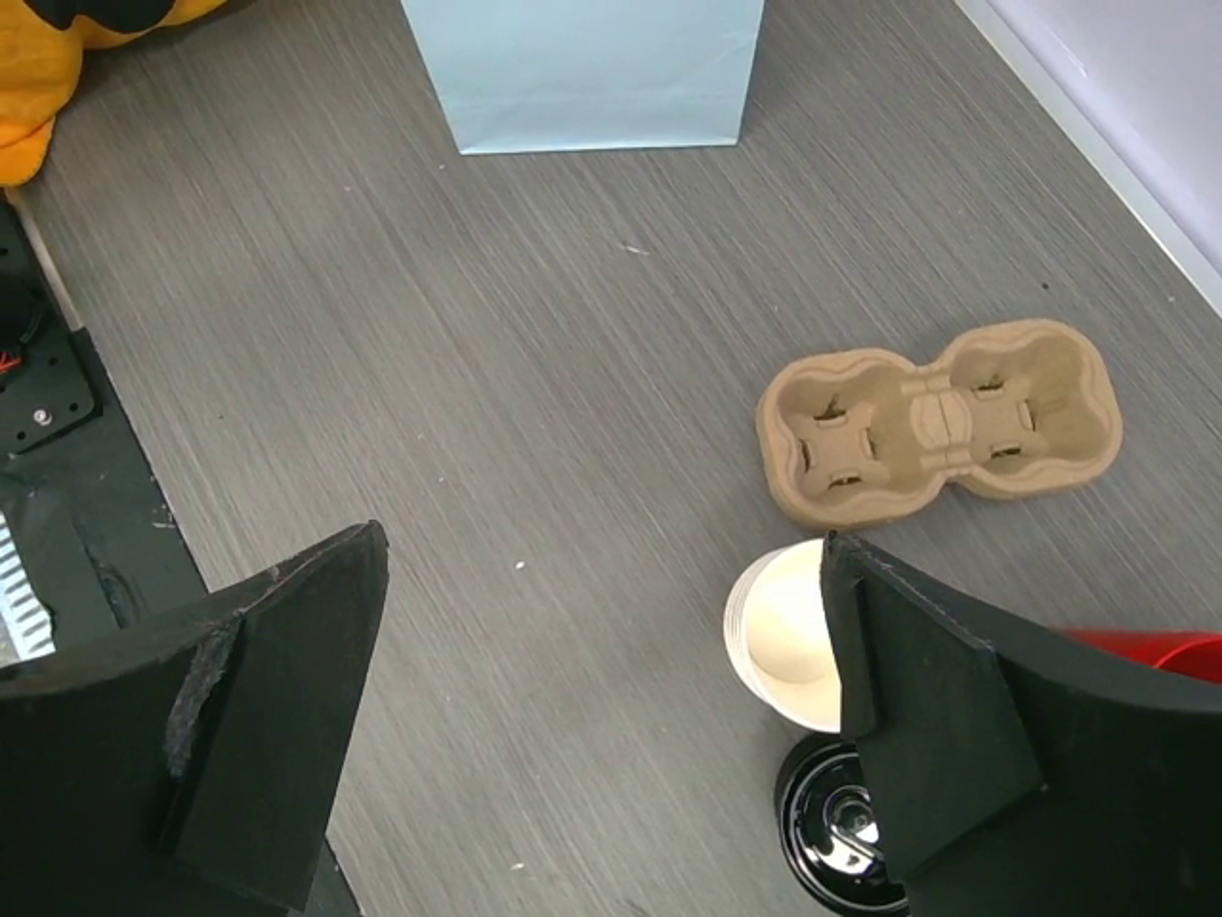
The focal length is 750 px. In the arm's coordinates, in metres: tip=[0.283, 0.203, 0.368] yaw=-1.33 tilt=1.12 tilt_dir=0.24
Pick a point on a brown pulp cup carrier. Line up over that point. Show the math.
Brown pulp cup carrier: pixel (1012, 415)
Where the gripper would land: (613, 617)
Gap right in the image: about 0.263 m
Gap up in the image: about 0.130 m
Image right, in the arm's axes = (cos(yaw), sin(yaw)) = (cos(-1.33), sin(-1.33)) = (0.238, -0.971)
Image up, in the arm's axes = (-sin(yaw), cos(yaw)) = (0.971, 0.238)
Move = gap right * image right + gap up * image up = 0.263 * (0.238, -0.971) + 0.130 * (0.971, 0.238) = (0.189, -0.224) m
Goal = tip + move = (0.283, 0.203) + (0.189, -0.224) = (0.472, -0.021) m
Length of the move = sqrt(0.189^2 + (-0.224)^2) = 0.293 m
Lined up before moving (within 0.02 m)? 0.293 >= 0.02, so no
